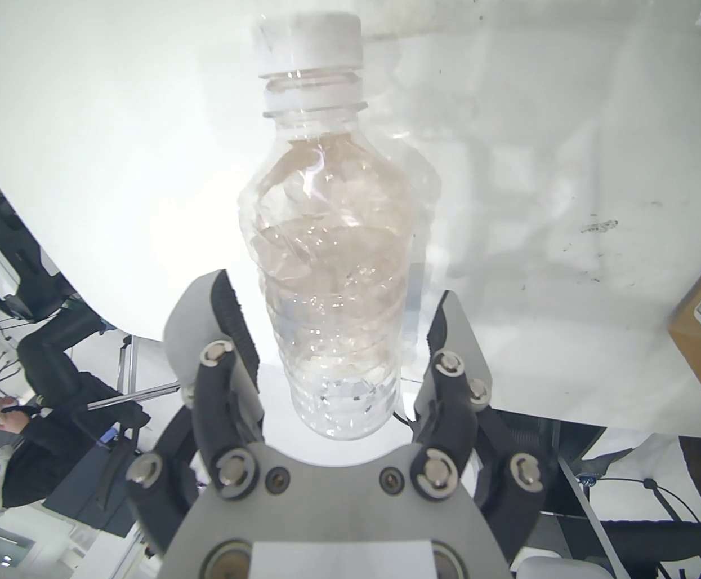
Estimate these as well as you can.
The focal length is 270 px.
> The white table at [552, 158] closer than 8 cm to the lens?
No
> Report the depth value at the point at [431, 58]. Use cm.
8.9
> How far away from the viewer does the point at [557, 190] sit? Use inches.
4.1
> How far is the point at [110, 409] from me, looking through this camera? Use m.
1.248
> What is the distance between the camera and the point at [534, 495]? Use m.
0.063
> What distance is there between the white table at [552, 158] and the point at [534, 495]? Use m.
0.109
